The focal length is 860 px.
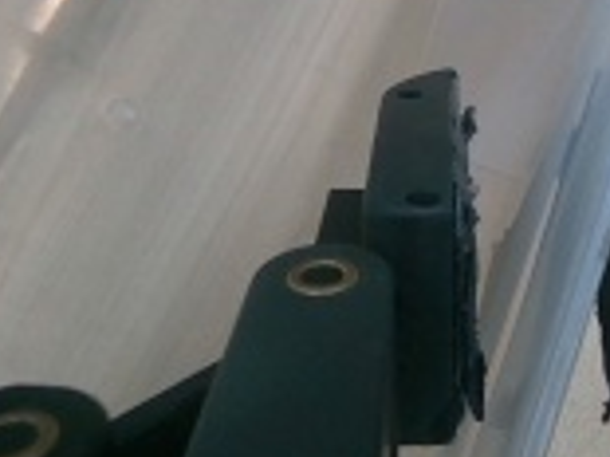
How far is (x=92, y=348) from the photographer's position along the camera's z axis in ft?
0.56

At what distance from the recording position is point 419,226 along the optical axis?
0.255 feet

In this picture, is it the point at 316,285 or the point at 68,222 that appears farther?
the point at 68,222

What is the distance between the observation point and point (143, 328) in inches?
6.74

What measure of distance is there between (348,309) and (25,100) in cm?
12.9

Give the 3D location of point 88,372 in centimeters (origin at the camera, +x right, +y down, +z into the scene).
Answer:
(-3.9, 2.6, 17.0)

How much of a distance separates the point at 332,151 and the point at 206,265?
34 millimetres

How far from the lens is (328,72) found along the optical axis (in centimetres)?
18.1

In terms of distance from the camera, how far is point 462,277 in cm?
8.0

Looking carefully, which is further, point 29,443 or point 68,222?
point 68,222

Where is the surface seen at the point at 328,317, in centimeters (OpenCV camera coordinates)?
(0.2, 0.7, 6.9)

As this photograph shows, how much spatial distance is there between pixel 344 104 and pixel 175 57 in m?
0.04

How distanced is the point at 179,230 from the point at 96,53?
0.04m

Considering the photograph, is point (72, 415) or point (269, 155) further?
point (269, 155)

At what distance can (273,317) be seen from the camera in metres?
0.07

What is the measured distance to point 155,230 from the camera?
0.17 metres

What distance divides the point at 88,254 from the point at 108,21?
0.05 metres

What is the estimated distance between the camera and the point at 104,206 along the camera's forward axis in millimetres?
176

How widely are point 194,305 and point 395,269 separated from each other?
0.320 feet

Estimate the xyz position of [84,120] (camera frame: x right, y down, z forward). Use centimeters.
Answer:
(-4.3, -2.2, 18.0)

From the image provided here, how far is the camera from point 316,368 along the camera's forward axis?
6.4 centimetres
